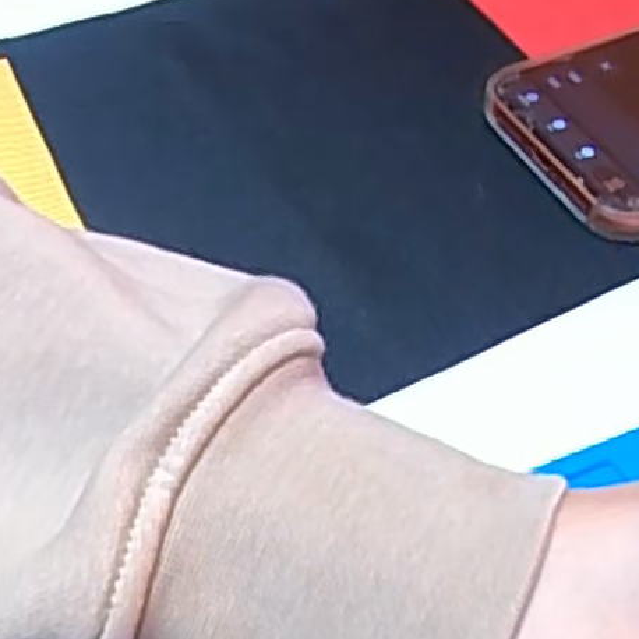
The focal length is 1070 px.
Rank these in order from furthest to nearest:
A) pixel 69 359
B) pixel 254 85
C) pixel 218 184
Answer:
pixel 254 85
pixel 218 184
pixel 69 359

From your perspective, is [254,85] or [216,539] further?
[254,85]

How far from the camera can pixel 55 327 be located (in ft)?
0.745

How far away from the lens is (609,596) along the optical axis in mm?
192

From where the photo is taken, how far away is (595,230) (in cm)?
32.5

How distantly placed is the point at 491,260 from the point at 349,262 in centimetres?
4.3

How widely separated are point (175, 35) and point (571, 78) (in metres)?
0.145

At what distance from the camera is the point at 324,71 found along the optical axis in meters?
0.376

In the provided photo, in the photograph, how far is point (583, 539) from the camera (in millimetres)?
198

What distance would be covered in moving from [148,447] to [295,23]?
0.244 m

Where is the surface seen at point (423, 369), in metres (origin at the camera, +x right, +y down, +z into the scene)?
(0.028, 0.013, 0.291)

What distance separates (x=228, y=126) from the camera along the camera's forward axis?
1.165 ft

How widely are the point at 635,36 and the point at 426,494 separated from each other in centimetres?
24.1

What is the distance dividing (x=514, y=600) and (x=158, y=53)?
256 mm

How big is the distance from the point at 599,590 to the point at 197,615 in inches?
2.75

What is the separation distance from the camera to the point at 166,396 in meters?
0.204

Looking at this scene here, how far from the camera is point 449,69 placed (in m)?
0.378

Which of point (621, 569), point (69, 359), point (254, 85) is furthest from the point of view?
point (254, 85)

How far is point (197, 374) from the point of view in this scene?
20.6 cm

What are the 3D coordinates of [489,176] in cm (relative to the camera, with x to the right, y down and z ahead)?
(5.5, -4.6, 34.5)

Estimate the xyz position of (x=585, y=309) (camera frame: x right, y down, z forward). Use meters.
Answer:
(0.077, -0.003, 0.310)

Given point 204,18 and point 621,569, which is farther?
point 204,18

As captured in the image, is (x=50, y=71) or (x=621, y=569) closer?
(x=621, y=569)
